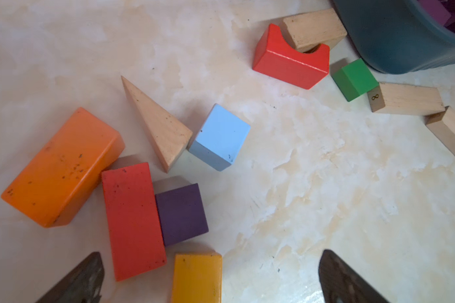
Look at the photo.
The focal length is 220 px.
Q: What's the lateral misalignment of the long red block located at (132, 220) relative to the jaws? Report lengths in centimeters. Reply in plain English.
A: Laterally, the long red block located at (132, 220) lies away from the gripper tips by 4.6 cm to the left.
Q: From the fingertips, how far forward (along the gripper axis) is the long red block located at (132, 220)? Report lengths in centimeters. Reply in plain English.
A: The fingertips would draw level with the long red block located at (132, 220) after a forward move of 3.6 cm.
